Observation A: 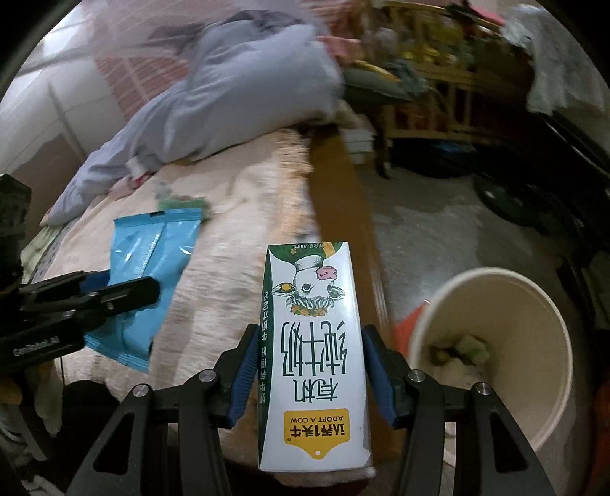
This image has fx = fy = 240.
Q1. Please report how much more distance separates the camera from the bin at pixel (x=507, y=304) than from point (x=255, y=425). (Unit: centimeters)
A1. Relative to the camera, the bin at pixel (x=507, y=304) is deeper than point (x=255, y=425) by 12.0 cm.

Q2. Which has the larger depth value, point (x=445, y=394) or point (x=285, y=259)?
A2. Of point (x=445, y=394) and point (x=285, y=259), the more distant from the viewpoint is point (x=285, y=259).

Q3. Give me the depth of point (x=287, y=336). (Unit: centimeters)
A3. The image puts point (x=287, y=336) at a depth of 9.9 cm.

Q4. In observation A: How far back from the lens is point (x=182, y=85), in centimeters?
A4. Point (x=182, y=85) sits 37.0 cm from the camera.

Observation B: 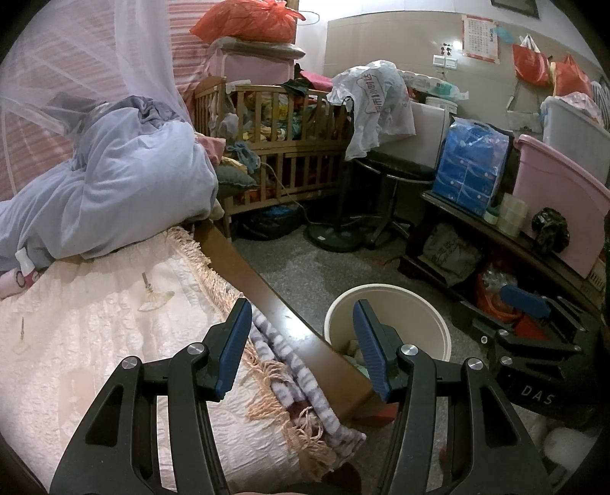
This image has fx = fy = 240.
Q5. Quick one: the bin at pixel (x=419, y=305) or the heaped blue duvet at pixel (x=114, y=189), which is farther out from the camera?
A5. When the heaped blue duvet at pixel (x=114, y=189) and the bin at pixel (x=419, y=305) are compared by camera distance, the farther is the bin.

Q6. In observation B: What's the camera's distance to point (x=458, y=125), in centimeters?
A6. Point (x=458, y=125) appears at a camera distance of 70.8 cm.

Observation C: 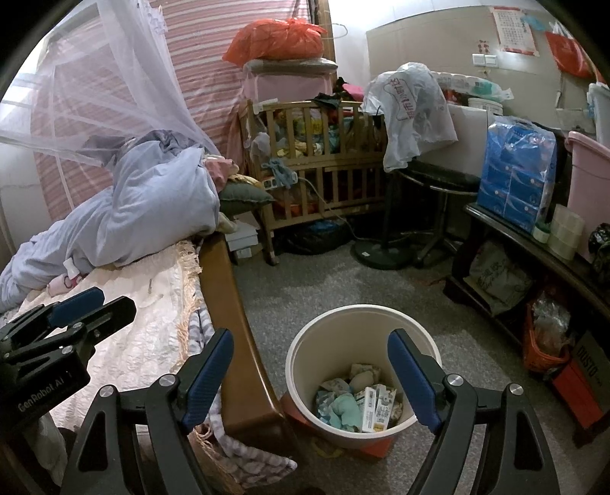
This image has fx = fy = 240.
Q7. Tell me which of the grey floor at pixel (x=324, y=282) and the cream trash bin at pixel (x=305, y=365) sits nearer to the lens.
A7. Comparing how far the grey floor at pixel (x=324, y=282) and the cream trash bin at pixel (x=305, y=365) are from the camera, the nearer is the cream trash bin.

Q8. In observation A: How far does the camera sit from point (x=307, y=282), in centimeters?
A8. Point (x=307, y=282) appears at a camera distance of 11.1 cm.

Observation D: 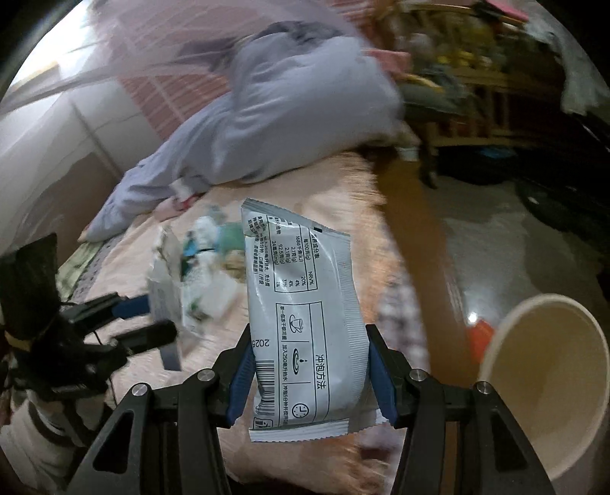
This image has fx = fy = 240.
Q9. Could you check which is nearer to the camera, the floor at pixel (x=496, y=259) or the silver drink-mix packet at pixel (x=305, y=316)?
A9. When the floor at pixel (x=496, y=259) and the silver drink-mix packet at pixel (x=305, y=316) are compared by distance to the camera, the closer is the silver drink-mix packet.

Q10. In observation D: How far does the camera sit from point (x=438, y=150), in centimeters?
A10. The distance from the camera to point (x=438, y=150) comes out to 80.3 cm.

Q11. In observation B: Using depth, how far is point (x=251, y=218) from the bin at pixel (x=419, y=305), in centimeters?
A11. A straight line from point (x=251, y=218) to the bin at pixel (x=419, y=305) would be 94.2 cm long.

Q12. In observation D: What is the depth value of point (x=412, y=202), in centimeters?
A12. From the lens, point (x=412, y=202) is about 28.4 cm away.

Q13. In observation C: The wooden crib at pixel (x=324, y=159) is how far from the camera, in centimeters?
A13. The range from the camera to the wooden crib at pixel (x=324, y=159) is 105.2 cm.

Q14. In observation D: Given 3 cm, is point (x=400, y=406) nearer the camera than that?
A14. No

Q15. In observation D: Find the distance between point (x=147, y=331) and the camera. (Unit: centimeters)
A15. Seen from the camera, point (x=147, y=331) lies at a depth of 11.6 cm.

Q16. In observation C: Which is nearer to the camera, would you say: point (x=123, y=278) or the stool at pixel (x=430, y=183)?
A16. From the camera's viewpoint, the closer of point (x=123, y=278) and the stool at pixel (x=430, y=183) is point (x=123, y=278).

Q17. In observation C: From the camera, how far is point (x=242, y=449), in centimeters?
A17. Relative to the camera, point (x=242, y=449) sits at a depth of 20.1 cm.

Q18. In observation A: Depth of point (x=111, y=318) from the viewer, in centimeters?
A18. Seen from the camera, point (x=111, y=318) lies at a depth of 10.0 cm.

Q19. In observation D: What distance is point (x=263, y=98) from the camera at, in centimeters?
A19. Along the camera's viewing axis, point (x=263, y=98) is 30.6 cm out.

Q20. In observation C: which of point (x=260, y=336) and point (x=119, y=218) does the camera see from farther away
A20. Given point (x=260, y=336) and point (x=119, y=218), the farther one from the lens is point (x=260, y=336).

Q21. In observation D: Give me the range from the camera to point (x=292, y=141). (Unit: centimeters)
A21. From the look of it, point (x=292, y=141) is 32.3 cm from the camera.

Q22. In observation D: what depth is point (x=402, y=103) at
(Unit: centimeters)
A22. In camera coordinates, point (x=402, y=103) has a depth of 27.6 cm.

